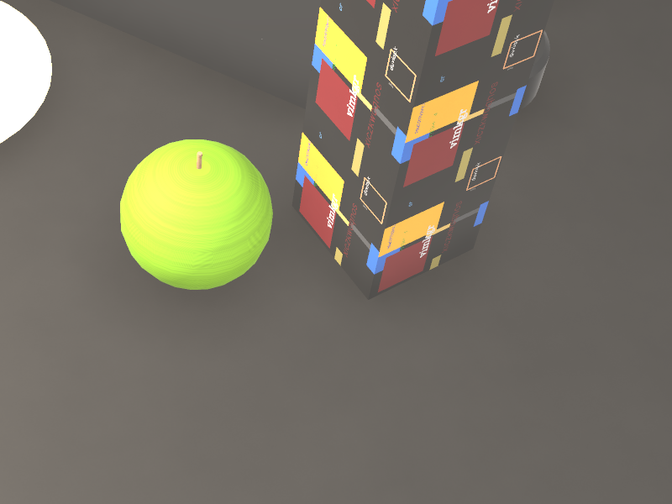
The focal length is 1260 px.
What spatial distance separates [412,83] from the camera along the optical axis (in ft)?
1.798

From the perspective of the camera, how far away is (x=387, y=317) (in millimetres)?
663

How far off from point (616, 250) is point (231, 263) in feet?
0.746

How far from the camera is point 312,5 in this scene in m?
0.691

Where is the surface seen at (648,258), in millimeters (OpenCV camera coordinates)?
(176, 4, 710)

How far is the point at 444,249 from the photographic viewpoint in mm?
677

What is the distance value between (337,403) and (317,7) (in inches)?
8.62

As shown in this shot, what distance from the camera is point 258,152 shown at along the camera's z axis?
725 millimetres

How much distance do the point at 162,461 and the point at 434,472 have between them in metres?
0.130

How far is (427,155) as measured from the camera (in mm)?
594

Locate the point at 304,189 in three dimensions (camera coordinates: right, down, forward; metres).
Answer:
(-0.017, -0.034, 0.680)

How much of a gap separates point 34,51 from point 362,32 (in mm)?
252

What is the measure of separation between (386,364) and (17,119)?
0.811ft

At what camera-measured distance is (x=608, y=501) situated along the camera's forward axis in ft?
2.000

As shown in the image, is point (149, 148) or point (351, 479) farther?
point (149, 148)

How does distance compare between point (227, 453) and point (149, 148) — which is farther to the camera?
point (149, 148)

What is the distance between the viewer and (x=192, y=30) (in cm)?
74.6

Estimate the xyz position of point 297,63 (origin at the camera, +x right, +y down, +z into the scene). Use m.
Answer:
(-0.022, -0.109, 0.727)

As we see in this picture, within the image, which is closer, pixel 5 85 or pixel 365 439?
pixel 365 439

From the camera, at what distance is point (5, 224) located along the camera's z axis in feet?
2.200

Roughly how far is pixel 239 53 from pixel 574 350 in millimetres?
260
